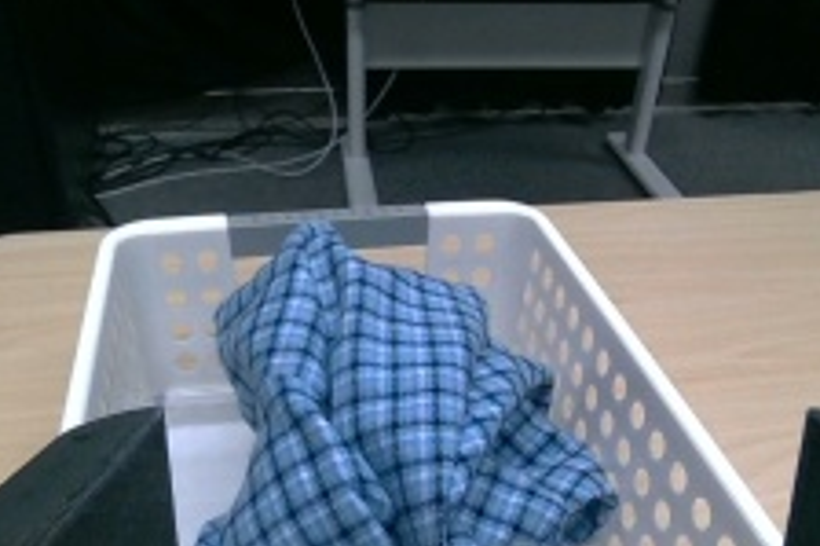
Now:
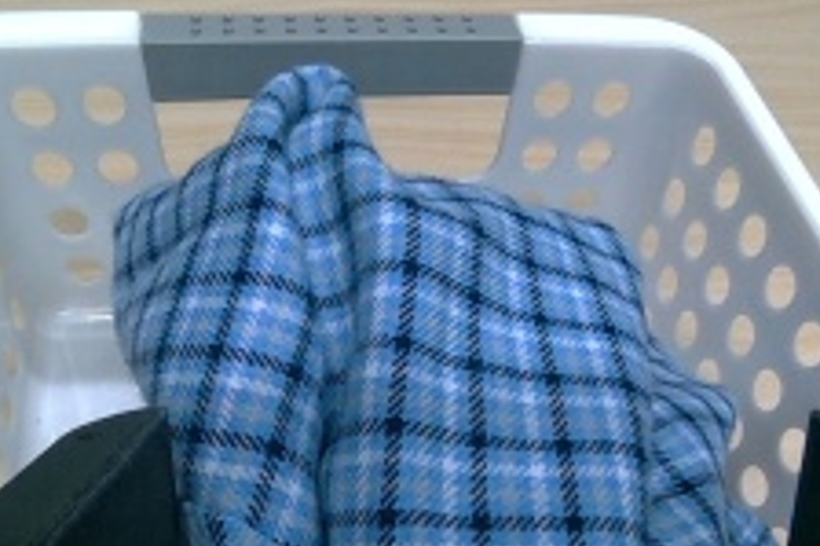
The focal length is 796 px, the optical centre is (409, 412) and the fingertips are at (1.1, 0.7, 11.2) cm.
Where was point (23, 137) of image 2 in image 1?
[164, 282]
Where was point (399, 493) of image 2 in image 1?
[359, 390]
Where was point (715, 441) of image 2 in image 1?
[516, 381]
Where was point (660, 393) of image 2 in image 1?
[489, 356]
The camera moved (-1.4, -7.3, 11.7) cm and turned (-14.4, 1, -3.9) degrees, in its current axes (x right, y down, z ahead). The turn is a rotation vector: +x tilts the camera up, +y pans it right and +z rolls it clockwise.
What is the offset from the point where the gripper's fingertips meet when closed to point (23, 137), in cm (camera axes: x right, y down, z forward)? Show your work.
Match in image 1: (164, 282)
Lens distortion: small
With the camera's turn undone = (164, 282) rotated by (14.4, -1, 3.9) degrees = (146, 43)
Disparity in x = 146 − 23 = 123 px
Pixels from centre = 146 − 409 = -263 px
Depth = (focal length × move right − pixels from centre × move ahead) ÷ disparity = (796 × (-1.4) − (-263) × 11.7) ÷ 123 = (-1114.4 − (-3077.1)) ÷ 123 = 1962.7 ÷ 123 = 16.0 cm
Right of the camera = (x − centre x) × depth ÷ focal length = (23 − 409) × 16.0 ÷ 796 = -7.8 cm
Down from the camera = (y − centre y) × depth ÷ focal length = (137 − 412) × 16.0 ÷ 796 = -5.5 cm
From the fingertips = (right, down, depth) − fingertips = (-7.8, -5.5, 16.0) − (1.1, 0.7, 11.2) = (-8.9, -6.2, 4.8) cm
Between the fingers? no
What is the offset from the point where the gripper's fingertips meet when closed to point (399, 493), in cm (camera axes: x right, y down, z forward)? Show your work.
Match in image 1: (359, 390)
Lens distortion: small
With the camera's turn undone = (359, 390) rotated by (14.4, -1, 3.9) degrees = (351, 180)
Disparity in y = 180 − 493 = -313 px
Pixels from centre = 180 − 412 = -232 px
Depth = (focal length × move down − pixels from centre × move ahead) ÷ disparity = (796 × (-7.3) − (-232) × 11.7) ÷ (-313) = (-5810.8 − (-2714.4)) ÷ (-313) = -3096.4 ÷ (-313) = 9.9 cm
Right of the camera = (x − centre x) × depth ÷ focal length = (399 − 409) × 9.9 ÷ 796 = -0.1 cm
Down from the camera = (y − centre y) × depth ÷ focal length = (493 − 412) × 9.9 ÷ 796 = 1.0 cm
From the fingertips = (right, down, depth) − fingertips = (-0.1, 1.0, 9.9) − (1.1, 0.7, 11.2) = (-1.2, 0.3, -1.3) cm
Between the fingers? yes
